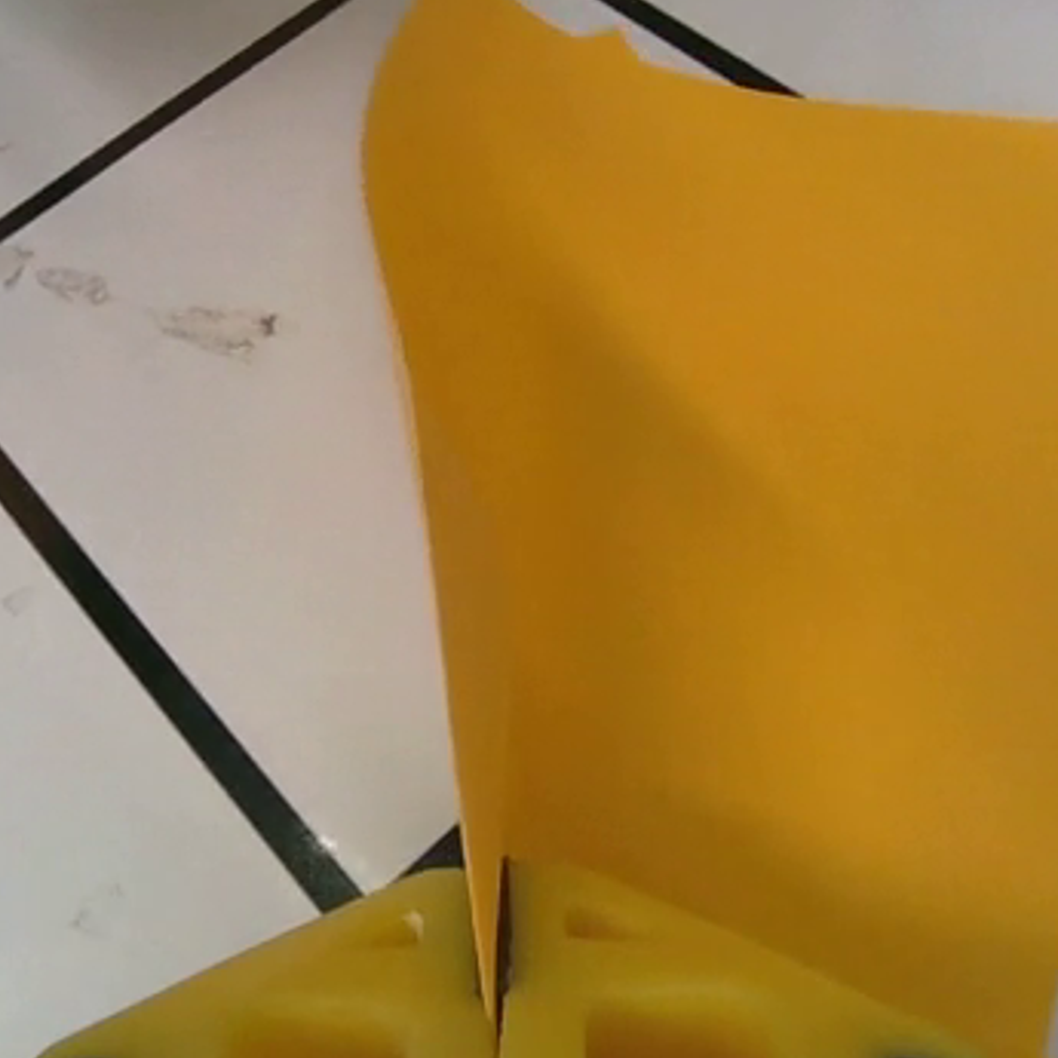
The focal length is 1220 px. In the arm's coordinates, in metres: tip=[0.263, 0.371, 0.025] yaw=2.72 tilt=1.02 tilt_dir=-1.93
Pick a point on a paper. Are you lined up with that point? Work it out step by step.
Paper: pixel (811, 513)
Where the gripper would land if lowered vertically: (516, 971)
Offset right in the picture ≈ 0.030 m
Offset up in the picture ≈ 0.040 m
Picture right, in the arm's axes = (cos(yaw), sin(yaw)) = (cos(2.72), sin(2.72)) = (-0.912, 0.409)
Picture up, in the arm's axes = (-sin(yaw), cos(yaw)) = (-0.409, -0.912)
Move = offset right × picture right + offset up × picture up = 0.030 × (-0.912, 0.409) + 0.040 × (-0.409, -0.912) = (-0.044, -0.024) m
New position = tip + move = (0.263, 0.371) + (-0.044, -0.024) = (0.219, 0.347) m
Distance to move = √((-0.044)² + (-0.024)²) = 0.050 m
Lined up (within 0.02 m)? 0.050 ≥ 0.02, so no
